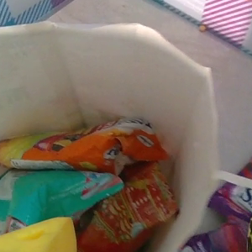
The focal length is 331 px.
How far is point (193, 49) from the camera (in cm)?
56.3
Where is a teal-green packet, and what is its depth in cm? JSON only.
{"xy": [51, 193], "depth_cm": 23.6}
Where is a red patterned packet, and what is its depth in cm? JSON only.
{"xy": [131, 214], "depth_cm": 25.4}
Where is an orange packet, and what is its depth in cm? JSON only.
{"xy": [85, 147], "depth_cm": 24.7}
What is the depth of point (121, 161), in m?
0.25
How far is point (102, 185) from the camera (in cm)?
24.4
